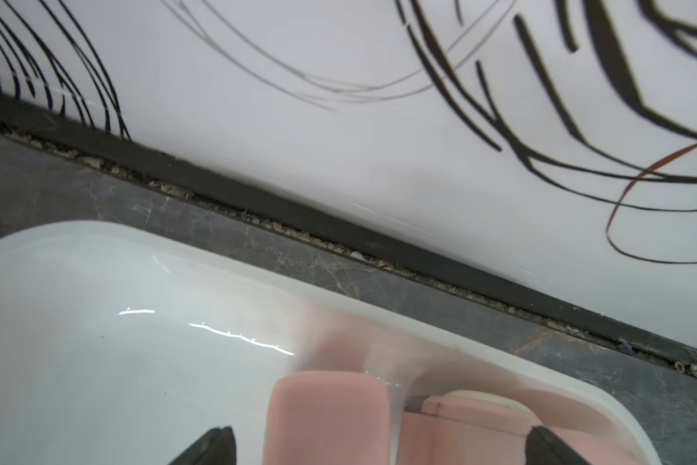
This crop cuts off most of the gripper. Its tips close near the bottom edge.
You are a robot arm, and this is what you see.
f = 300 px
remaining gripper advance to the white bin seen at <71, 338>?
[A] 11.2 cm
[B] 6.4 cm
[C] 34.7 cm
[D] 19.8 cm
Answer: [B] 6.4 cm
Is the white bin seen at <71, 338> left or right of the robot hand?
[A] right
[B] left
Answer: [B] left
